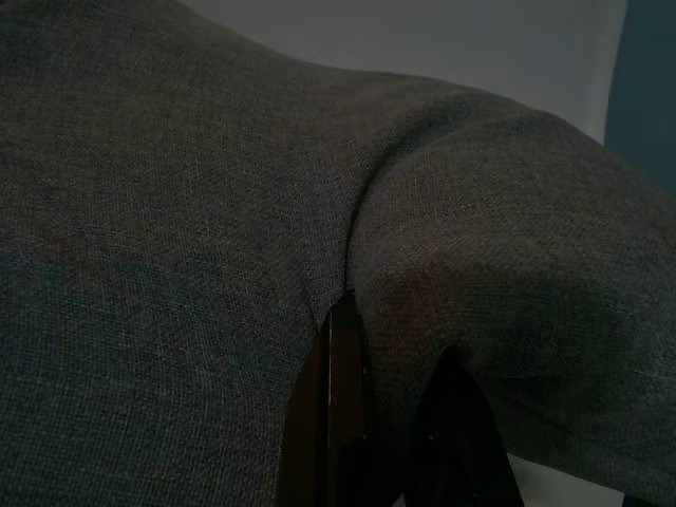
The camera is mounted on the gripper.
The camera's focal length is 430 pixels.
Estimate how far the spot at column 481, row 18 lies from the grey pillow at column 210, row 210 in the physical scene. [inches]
11.1
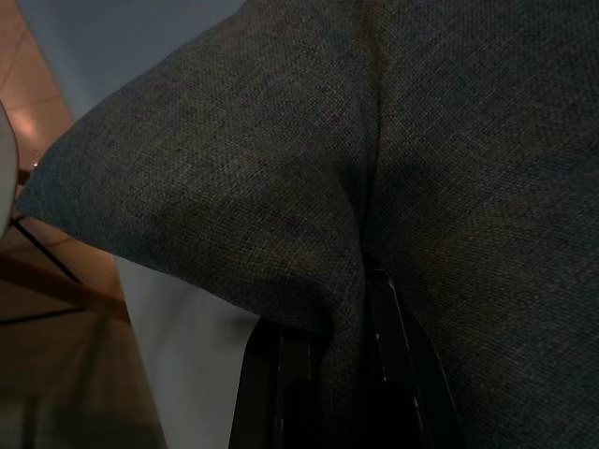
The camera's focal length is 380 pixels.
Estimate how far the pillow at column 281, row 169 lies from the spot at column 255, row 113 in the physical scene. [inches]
0.7
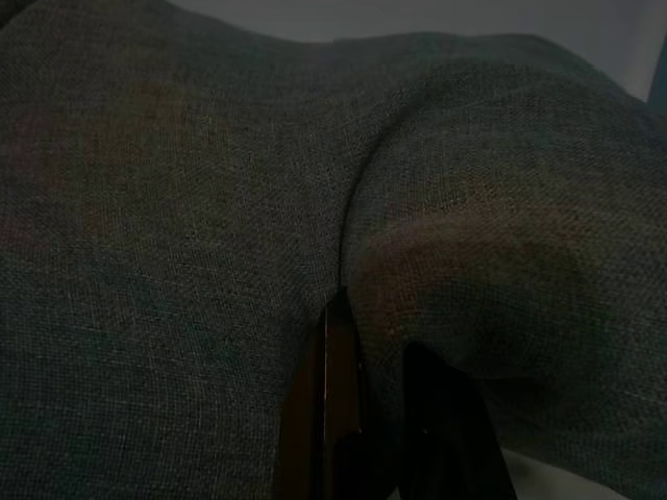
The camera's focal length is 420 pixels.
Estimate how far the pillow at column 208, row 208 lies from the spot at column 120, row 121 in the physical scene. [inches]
1.5
